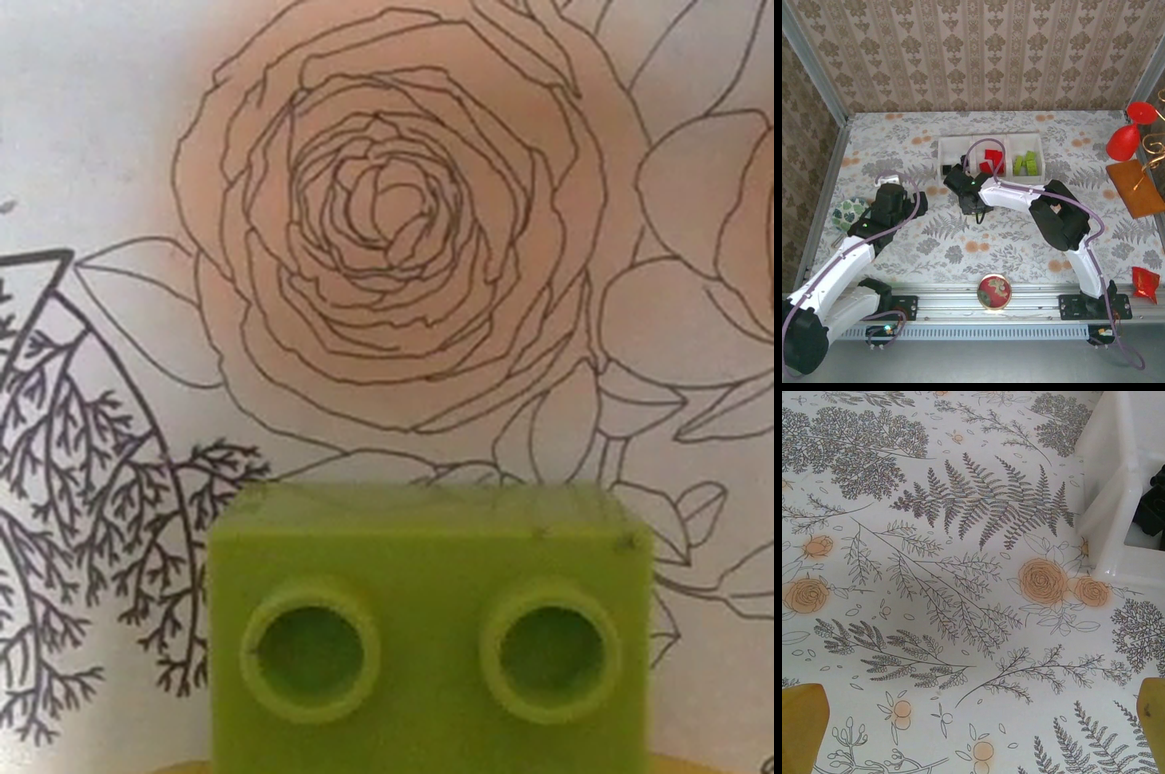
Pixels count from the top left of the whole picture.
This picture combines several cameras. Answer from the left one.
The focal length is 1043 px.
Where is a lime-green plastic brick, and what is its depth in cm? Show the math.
Pixel: (431, 682)
Edge pixels: (211, 769), (650, 769)
Apparent size = 650 − 211 = 439 px
Physical size ≈ 3.2 cm
Distance = focal length × physical size / apparent size = 1043 × 3.2 / 439 = 7.6 cm
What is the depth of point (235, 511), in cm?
8.0
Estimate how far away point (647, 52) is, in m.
0.09
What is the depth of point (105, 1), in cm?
8.7
